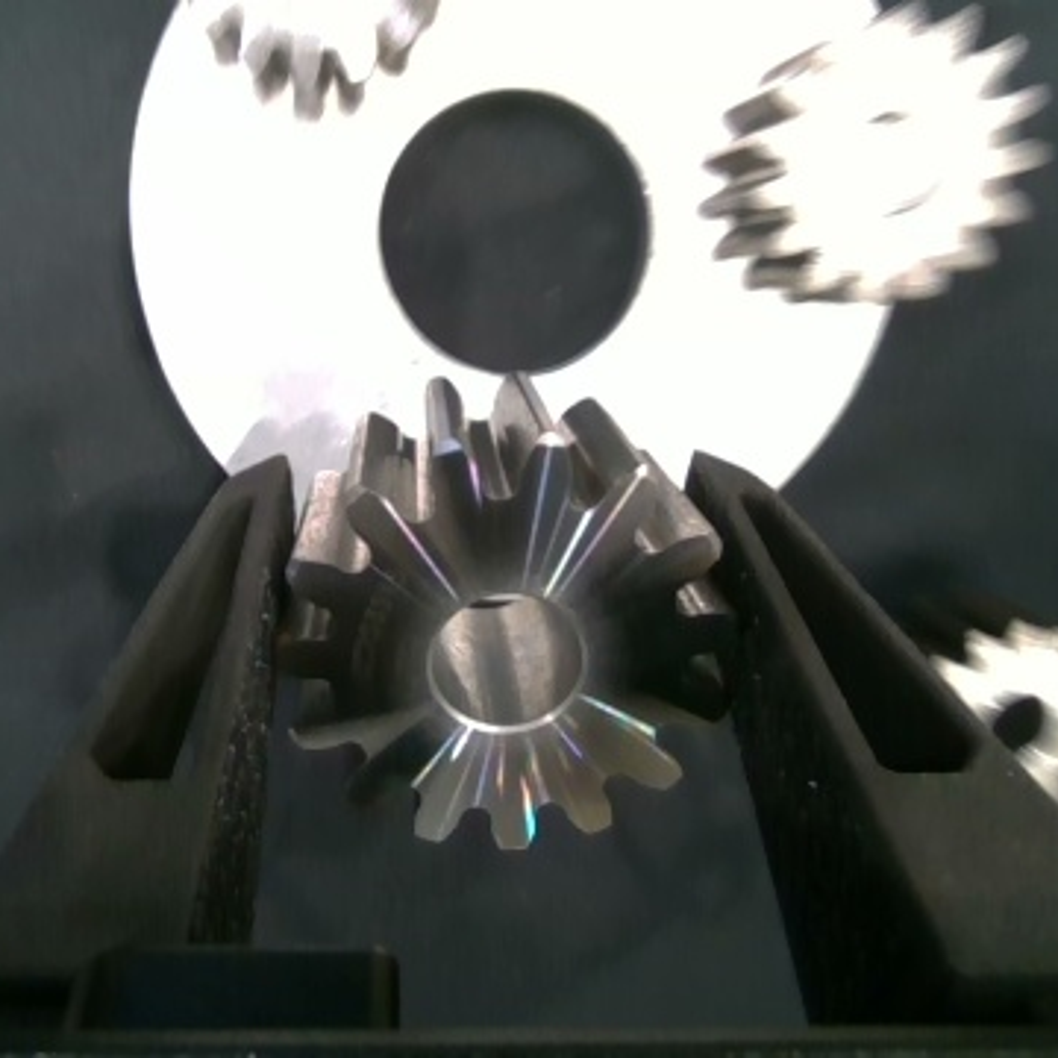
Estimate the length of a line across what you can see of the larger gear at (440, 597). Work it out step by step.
Real size: about 4.2 cm
Edge pixels: (295, 552), (668, 669)
Size in pixels = sqrt((668 - 295)^2 + (669 - 552)^2) = 391 px
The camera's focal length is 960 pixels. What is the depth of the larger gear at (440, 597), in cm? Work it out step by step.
Distance = focal length * real size / size in pixels = 960 * 4.2 / 391 = 10.3 cm
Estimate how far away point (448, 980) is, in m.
0.22
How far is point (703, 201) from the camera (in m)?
0.17
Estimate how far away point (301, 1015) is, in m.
0.06
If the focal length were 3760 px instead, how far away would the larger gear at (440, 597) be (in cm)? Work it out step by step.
Distance = focal length * real size / size in pixels = 3760 * 4.2 / 391 = 40.4 cm
